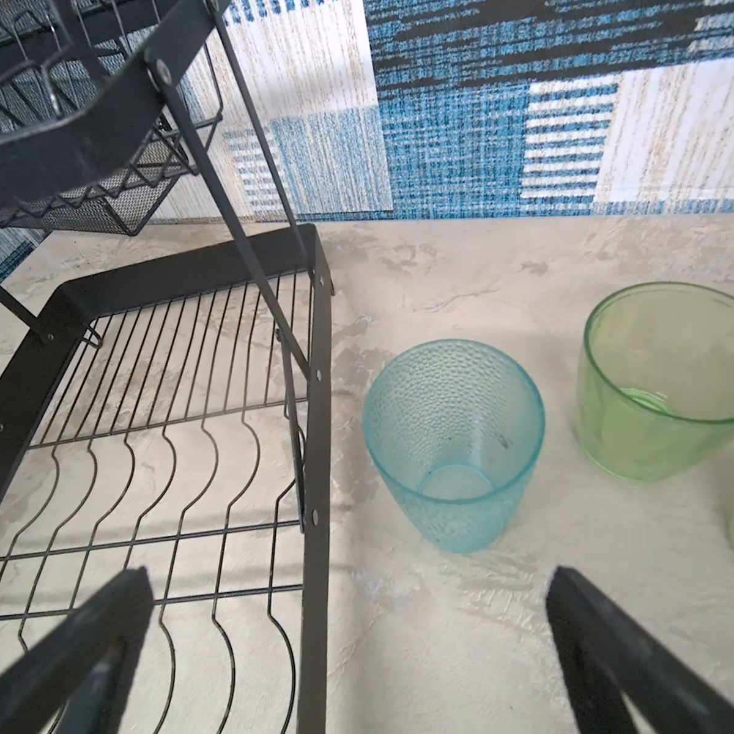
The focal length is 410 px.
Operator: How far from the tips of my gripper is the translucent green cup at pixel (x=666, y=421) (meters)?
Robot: 0.17
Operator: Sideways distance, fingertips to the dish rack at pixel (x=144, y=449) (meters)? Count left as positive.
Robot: +0.16
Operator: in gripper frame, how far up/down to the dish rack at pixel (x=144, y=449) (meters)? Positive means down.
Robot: +0.13
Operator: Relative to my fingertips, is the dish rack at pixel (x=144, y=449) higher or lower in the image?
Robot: higher
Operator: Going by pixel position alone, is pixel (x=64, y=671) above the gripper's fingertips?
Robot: no
